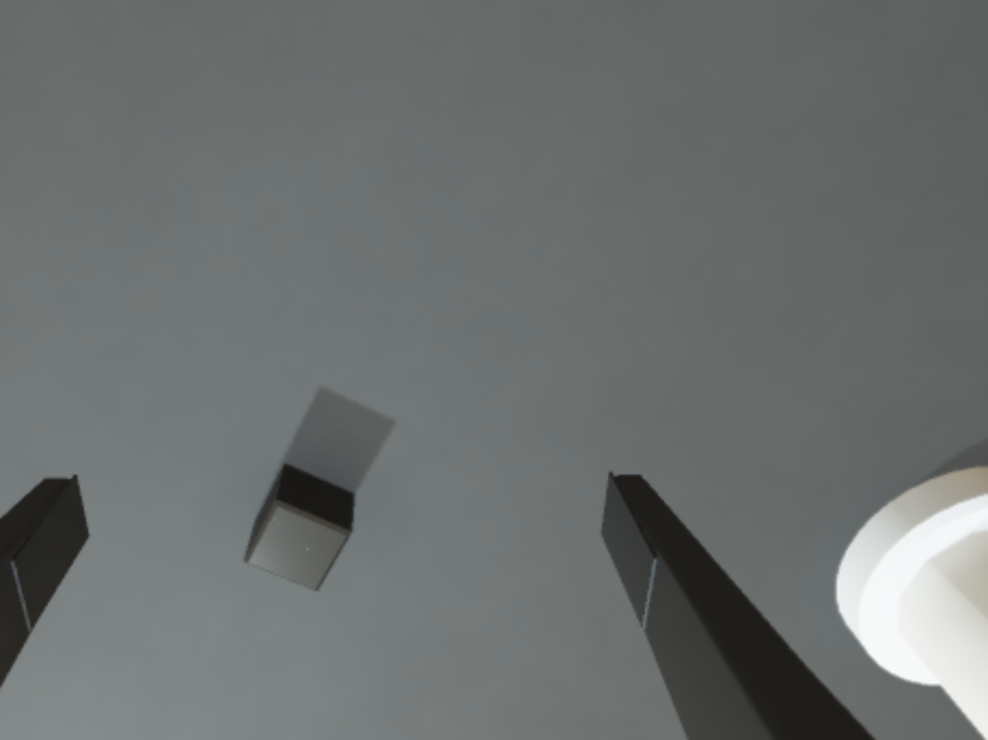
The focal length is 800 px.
Move the end effector until it points at the block seen at (300, 527) — how far in each direction, sideways and vertical? left by 2.0 cm; down by 6.2 cm
How far do the arm's fingertips sit from pixel (848, 484)? 22.4 cm
Check the distance from my fingertips to pixel (167, 495). 15.4 cm
What is the distance between the camera and the block seen at (300, 527)? 27.5 cm
Right or left: which way to slide the gripper toward pixel (7, 300)? left
Estimate how much forward motion is left before the fingertips come level with pixel (7, 300). 11.7 cm
